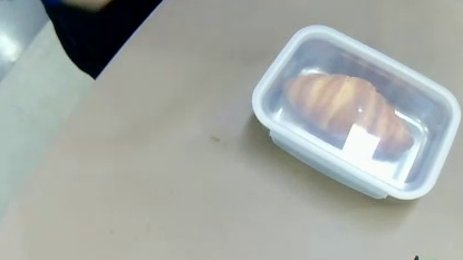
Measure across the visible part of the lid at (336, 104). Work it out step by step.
Actual size ≈ 19.6 cm
Edge pixels: (268, 69), (443, 160)
Size in pixels = √((443 − 268)² + (160 − 69)²) = 197 px
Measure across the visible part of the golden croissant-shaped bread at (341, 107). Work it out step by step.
Actual size ≈ 13.3 cm
Edge pixels: (285, 91), (406, 126)
Size in pixels = √((406 − 285)² + (126 − 91)²) = 126 px
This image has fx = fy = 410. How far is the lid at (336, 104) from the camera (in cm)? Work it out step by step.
Distance from the camera = focal length × actual size ÷ size in pixels = 410 × 19.6 ÷ 197 = 40.8 cm
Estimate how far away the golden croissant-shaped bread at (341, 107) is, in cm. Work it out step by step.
Distance from the camera = focal length × actual size ÷ size in pixels = 410 × 13.3 ÷ 126 = 43.3 cm
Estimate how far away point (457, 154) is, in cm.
43.9
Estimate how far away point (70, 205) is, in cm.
38.6
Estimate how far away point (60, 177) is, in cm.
39.5
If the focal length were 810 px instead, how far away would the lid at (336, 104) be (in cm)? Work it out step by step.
Distance from the camera = focal length × actual size ÷ size in pixels = 810 × 19.6 ÷ 197 = 80.6 cm
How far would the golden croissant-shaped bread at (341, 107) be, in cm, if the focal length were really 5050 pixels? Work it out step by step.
Distance from the camera = focal length × actual size ÷ size in pixels = 5050 × 13.3 ÷ 126 = 533.1 cm
